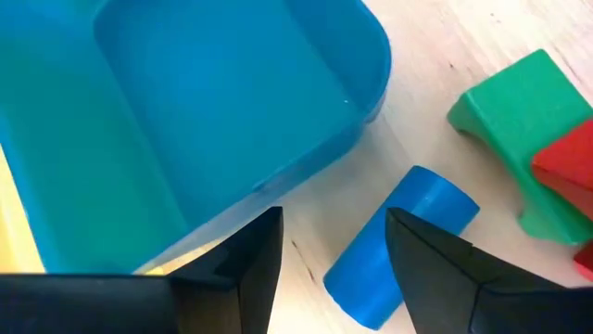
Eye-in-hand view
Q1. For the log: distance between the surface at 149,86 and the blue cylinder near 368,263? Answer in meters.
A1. About 0.15 meters, straight-line.

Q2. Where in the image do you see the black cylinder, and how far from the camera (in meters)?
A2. I can't tell, because I don't see any black cylinder.

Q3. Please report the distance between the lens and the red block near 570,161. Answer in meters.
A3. It's roughly 0.08 meters from the lens.

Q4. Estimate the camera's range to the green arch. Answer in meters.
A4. About 0.10 meters from the camera.

